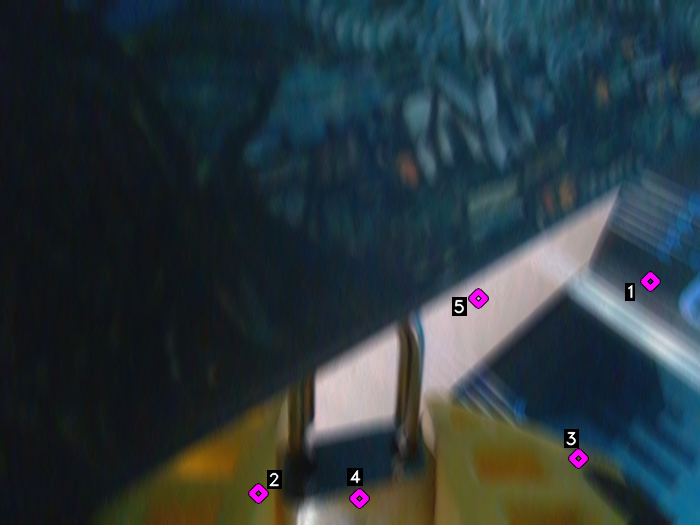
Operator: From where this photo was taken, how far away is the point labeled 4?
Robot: The camera is 8 cm from the point labeled 4.
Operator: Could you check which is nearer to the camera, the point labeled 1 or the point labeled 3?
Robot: The point labeled 3 sits closer.
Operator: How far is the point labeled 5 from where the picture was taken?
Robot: 50 cm.
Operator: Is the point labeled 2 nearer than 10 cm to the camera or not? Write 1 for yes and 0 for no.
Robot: 1
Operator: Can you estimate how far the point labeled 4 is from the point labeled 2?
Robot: Looks like 2 cm.
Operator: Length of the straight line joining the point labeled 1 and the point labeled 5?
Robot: The distance is about 36 cm.
